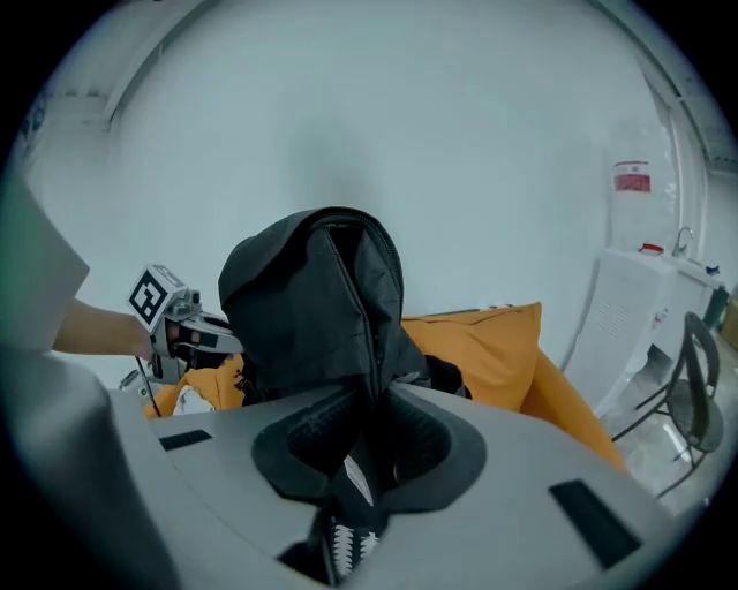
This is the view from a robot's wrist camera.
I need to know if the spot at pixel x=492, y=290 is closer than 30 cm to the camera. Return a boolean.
false
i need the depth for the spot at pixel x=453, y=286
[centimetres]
About 54.4 cm.
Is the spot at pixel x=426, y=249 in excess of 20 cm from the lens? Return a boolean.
true
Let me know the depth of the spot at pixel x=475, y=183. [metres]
Maybe 0.415 m.
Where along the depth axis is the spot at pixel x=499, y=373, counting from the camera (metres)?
It's 0.357 m away.
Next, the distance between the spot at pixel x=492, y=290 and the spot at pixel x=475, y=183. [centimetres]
It comes to 35.4 cm.
